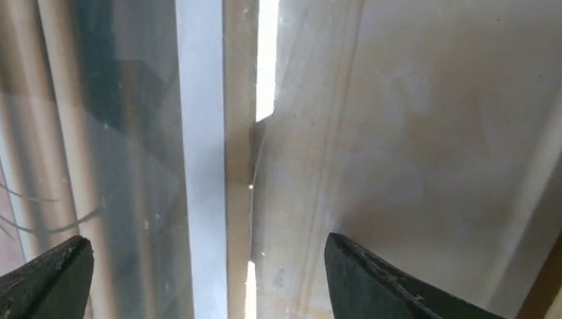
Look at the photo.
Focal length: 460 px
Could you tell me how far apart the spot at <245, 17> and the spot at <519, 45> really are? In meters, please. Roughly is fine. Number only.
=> 0.07
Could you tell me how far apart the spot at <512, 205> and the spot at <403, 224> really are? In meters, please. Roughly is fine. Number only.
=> 0.03
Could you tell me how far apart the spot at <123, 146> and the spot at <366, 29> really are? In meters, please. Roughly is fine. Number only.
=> 0.10
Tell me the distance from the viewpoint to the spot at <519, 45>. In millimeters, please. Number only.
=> 111
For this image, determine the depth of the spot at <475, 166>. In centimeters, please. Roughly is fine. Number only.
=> 12
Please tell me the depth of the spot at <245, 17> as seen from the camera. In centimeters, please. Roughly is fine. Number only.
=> 13
